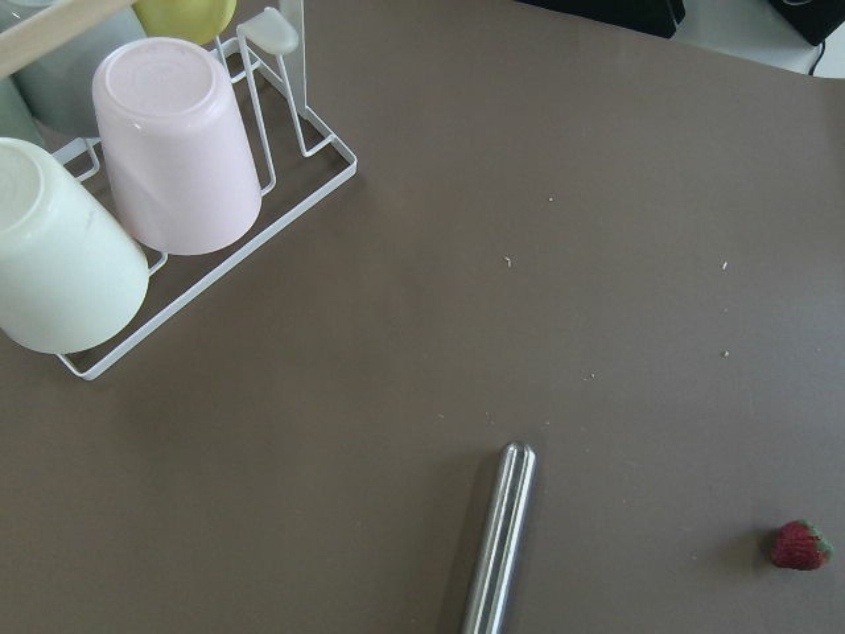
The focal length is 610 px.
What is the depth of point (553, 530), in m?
0.398
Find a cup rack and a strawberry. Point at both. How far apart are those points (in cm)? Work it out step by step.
Cup rack: at (222, 272), depth: about 42.6 cm
Strawberry: at (799, 544), depth: about 39.2 cm
Offset across the image: about 41.9 cm
Depth offset = 42.6 - 39.2 = 3.4 cm
Distance = sqrt(offset across the image^2 + depth offset^2) = sqrt(41.9^2 + 3.4^2) = 42.0 cm
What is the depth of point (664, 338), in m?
0.461
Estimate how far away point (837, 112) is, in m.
0.569
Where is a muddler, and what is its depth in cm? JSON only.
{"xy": [498, 534], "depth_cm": 38.6}
